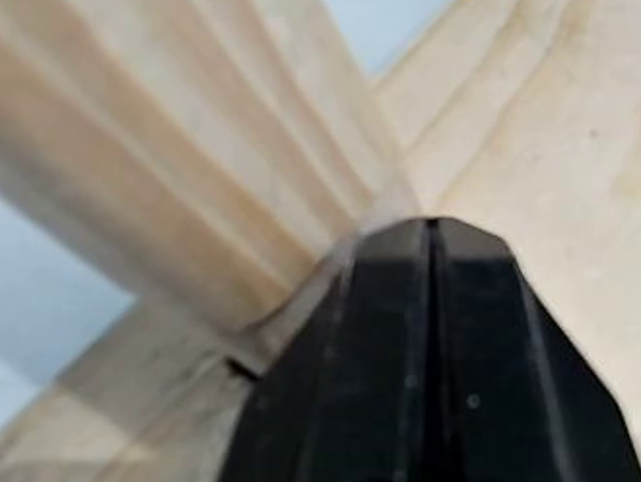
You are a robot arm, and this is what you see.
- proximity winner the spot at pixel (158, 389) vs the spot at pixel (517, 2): spot at pixel (158, 389)
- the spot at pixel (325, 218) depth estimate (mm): 85
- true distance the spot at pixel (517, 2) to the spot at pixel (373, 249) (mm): 94
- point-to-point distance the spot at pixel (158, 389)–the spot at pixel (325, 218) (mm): 37
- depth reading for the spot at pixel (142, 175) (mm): 66
